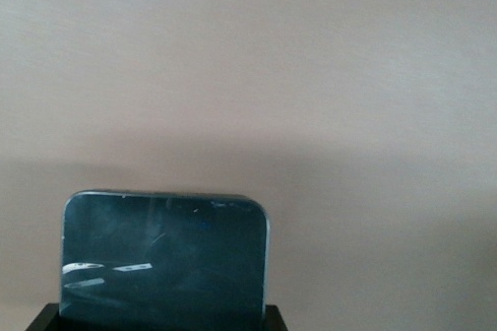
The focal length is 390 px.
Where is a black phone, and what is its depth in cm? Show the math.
Location: (162, 305)
Endpoints: (60, 302), (264, 309)
Apparent size = √((264 - 60)² + (309 - 302)²) = 204 px
Real size ≈ 7.4 cm
Depth = focal length × real size / apparent size = 390 × 7.4 / 204 = 14.1 cm
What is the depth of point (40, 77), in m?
0.21
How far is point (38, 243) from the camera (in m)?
0.23
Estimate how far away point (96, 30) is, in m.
0.20
